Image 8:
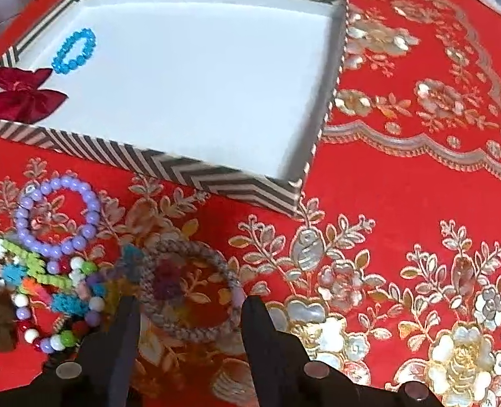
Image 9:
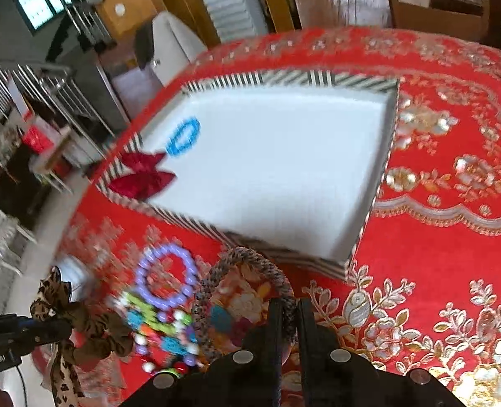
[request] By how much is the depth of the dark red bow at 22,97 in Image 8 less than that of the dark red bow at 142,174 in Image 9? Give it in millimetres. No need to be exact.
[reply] 56mm
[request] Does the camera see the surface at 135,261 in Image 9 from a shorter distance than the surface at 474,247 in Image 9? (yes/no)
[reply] No
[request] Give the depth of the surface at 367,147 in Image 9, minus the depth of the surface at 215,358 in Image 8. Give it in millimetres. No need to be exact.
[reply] 64mm
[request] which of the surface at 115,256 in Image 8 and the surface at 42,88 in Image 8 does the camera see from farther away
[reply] The surface at 42,88 in Image 8
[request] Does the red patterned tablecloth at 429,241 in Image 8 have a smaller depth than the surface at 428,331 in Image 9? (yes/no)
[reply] No
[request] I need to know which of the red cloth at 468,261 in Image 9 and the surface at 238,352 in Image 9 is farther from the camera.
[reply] The red cloth at 468,261 in Image 9
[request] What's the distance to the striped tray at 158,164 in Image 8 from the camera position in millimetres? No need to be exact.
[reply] 195mm
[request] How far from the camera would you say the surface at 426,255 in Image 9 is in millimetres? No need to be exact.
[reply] 154mm
